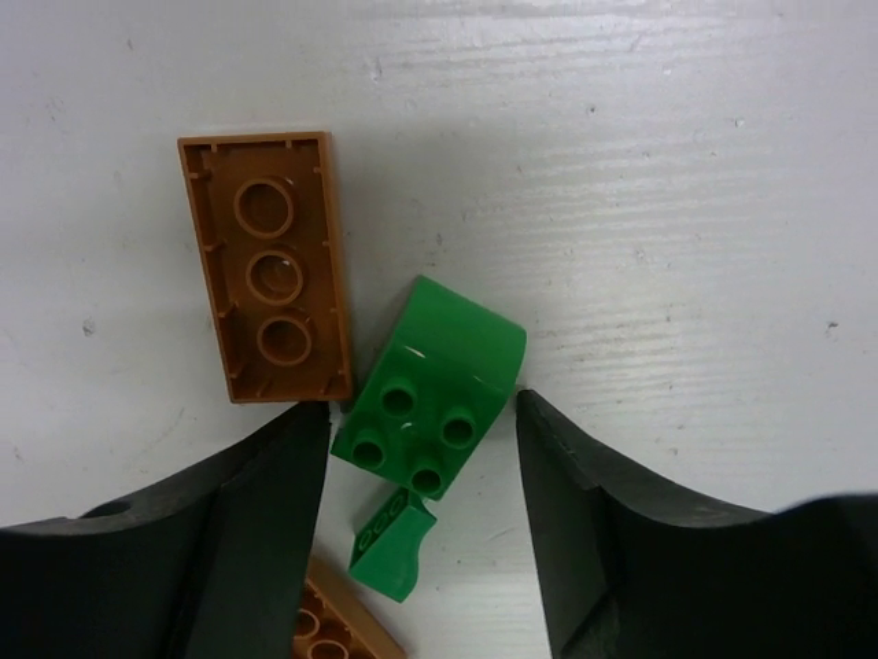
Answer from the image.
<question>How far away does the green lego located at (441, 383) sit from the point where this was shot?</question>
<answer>13 centimetres</answer>
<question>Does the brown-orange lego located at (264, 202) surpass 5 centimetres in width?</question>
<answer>no</answer>
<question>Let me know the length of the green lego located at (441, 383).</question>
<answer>5 centimetres</answer>
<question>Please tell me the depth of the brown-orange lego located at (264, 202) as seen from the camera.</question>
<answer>12 centimetres</answer>
